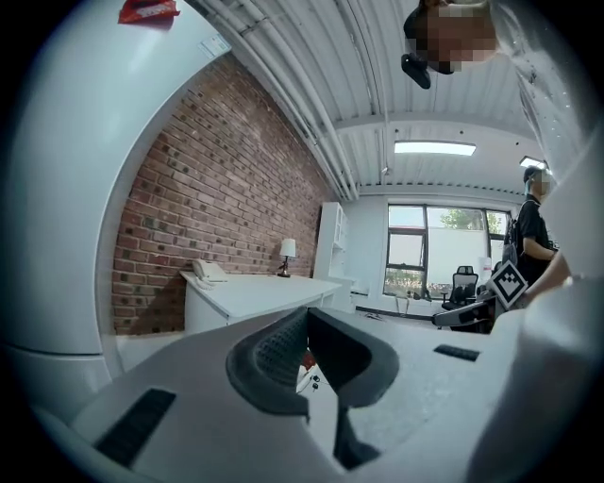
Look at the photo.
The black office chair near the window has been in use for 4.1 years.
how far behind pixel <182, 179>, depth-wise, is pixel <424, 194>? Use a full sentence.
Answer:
In this image, pixel <424, 194> is behind pixel <182, 179> by roughly 2046 millimetres.
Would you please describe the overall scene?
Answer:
This is a wide-angle view of a bright indoor room with a brick wall, a white desk holding a lamp, and windows at the far end. Dark gripper jaws are in the foreground, and a person in dark clothing stands on the right. Another person, whose face is blurred, is partly visible at the top.
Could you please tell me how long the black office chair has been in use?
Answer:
The black office chair has been in use for 4.1 years.
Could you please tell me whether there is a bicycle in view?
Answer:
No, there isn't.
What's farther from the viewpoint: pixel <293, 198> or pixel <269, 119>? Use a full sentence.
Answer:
Of pixel <293, 198> and pixel <269, 119>, the more remote from the camera is pixel <293, 198>.
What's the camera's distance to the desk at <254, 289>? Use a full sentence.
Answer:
The desk at <254, 289> lies at roughly 707 millimetres from the camera.
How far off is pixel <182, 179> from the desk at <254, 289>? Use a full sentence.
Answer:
Taking depth into account, the desk at <254, 289> and pixel <182, 179> are 749 millimetres apart.
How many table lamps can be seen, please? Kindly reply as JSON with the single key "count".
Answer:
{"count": 1}
